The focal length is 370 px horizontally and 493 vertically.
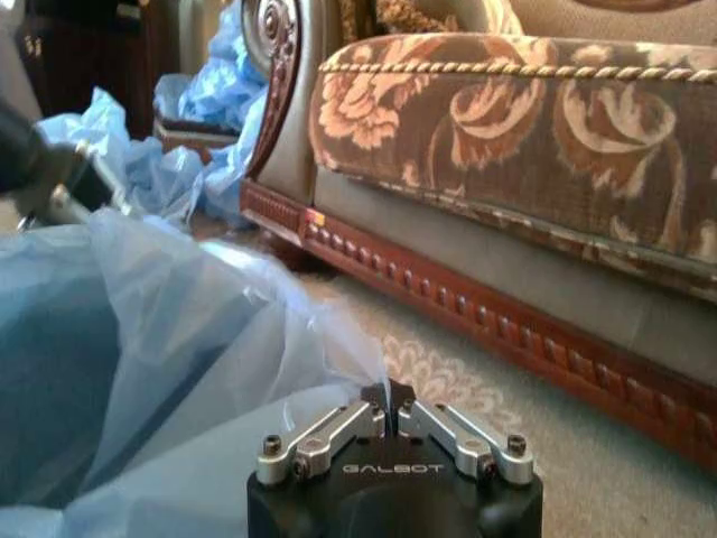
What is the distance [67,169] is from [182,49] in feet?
6.635

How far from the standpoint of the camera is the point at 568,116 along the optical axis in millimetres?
487

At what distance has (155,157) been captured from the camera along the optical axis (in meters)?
1.167

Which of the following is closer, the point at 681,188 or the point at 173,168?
the point at 681,188

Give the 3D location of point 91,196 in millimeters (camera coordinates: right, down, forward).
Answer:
(-203, -44, 272)

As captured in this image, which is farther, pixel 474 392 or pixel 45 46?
pixel 45 46

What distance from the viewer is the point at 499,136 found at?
21.24 inches

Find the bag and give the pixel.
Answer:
[134,358]

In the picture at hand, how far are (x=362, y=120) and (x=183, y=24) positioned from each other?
1.749 metres

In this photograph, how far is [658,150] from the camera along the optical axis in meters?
0.432

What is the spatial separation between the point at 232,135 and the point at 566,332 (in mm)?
1277

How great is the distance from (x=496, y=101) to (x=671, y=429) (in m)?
0.433

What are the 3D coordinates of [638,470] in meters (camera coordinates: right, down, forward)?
(0.459, 0.242, 0.597)

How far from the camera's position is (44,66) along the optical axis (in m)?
1.593

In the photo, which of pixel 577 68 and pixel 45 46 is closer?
pixel 577 68

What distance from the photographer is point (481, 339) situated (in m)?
0.665

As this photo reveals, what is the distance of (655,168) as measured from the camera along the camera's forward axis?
0.433 metres

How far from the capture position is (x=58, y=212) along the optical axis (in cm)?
25.7
